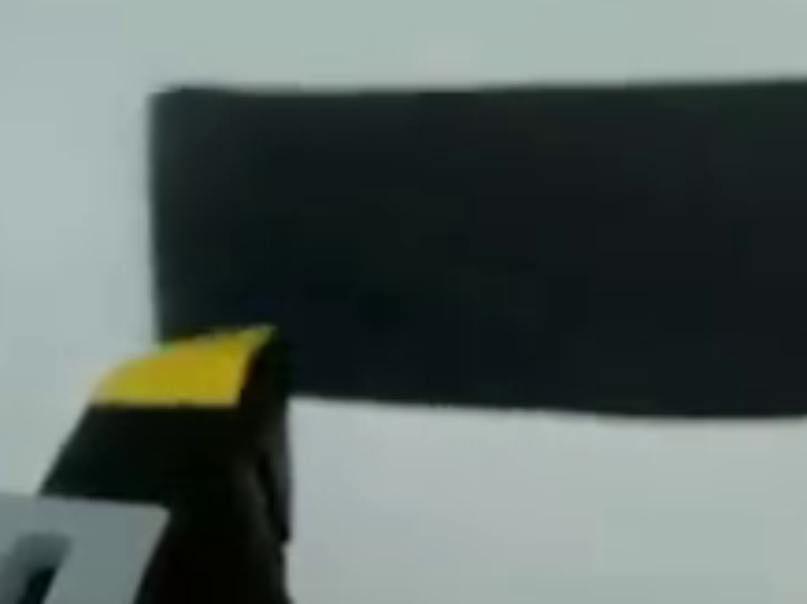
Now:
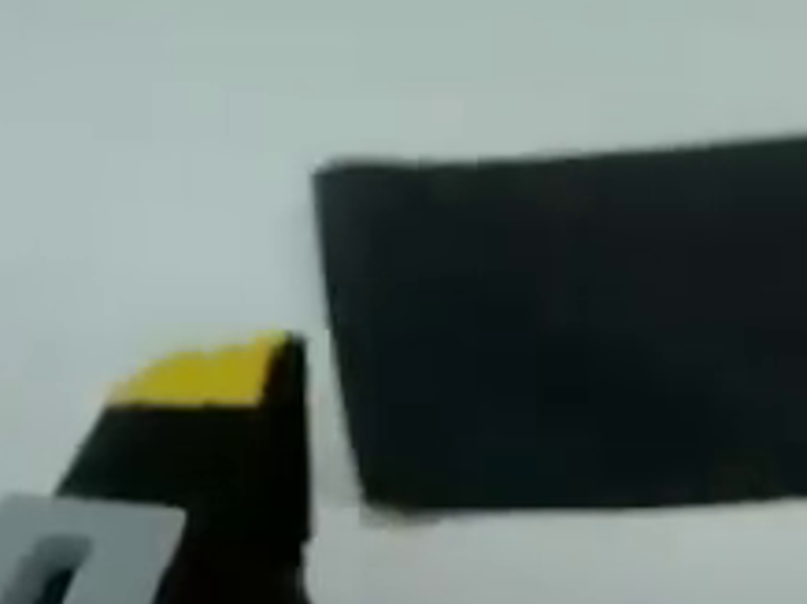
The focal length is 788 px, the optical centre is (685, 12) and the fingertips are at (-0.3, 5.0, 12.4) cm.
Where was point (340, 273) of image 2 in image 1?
[165, 189]
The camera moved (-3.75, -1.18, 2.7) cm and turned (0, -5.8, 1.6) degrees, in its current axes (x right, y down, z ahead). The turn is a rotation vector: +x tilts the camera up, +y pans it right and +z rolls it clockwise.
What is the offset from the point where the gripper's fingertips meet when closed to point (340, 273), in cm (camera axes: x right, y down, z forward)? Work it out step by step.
Match in image 1: (165, 189)
Lens distortion: significant, but it mostly cancels in the depth
Without the rotation = (165, 189) rotated by (0, 5.8, -1.6) degrees = (277, 191)
Disparity in y = 191 - 273 = -82 px
Pixels from centre = 191 - 12 = 179 px
Depth = (focal length * move down - pixels from centre * move ahead) / disparity = (788 * (-1.18) - 179 * 2.7) / (-82) = (-929.84 - 483.3) / (-82) = -1413.14 / (-82) = 17.2 cm
Right of the camera ≈ -8.5 cm
Down from the camera ≈ 6.4 cm
From the fingertips = (right, down, depth) - fingertips = (-8.5, 6.4, 17.2) - (-0.3, 5.0, 12.4) = (-8.2, 1.4, 4.8) cm
Would closing now pinch that exact spot? no
